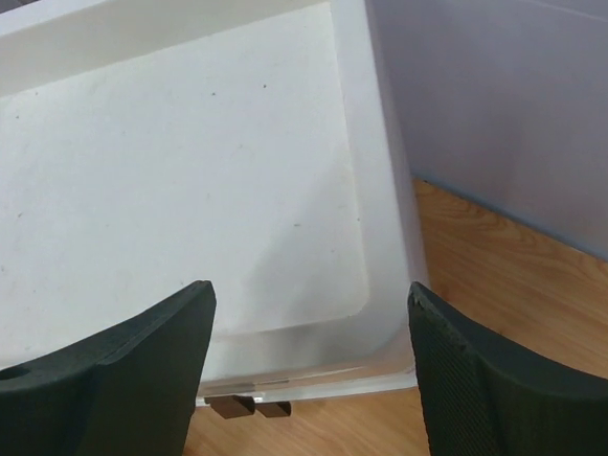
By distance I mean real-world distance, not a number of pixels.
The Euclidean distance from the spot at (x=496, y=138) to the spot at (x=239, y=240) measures 20.9 cm.
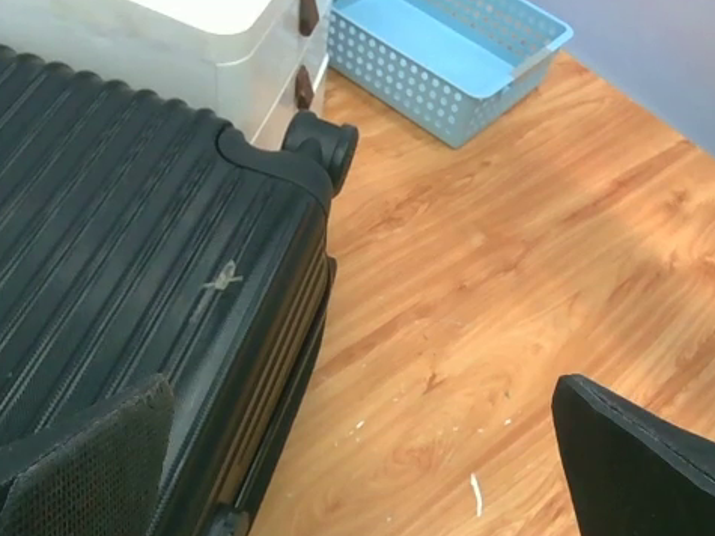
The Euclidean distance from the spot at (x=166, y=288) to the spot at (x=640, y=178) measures 62.1 cm.
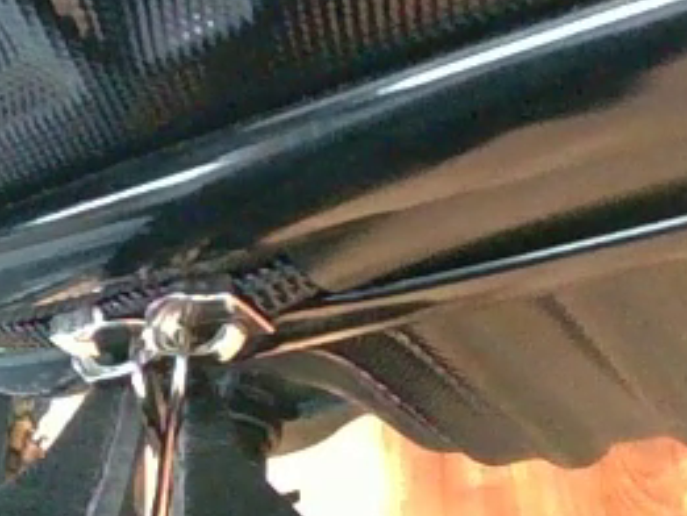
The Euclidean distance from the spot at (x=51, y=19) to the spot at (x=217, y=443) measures 4.5 cm.
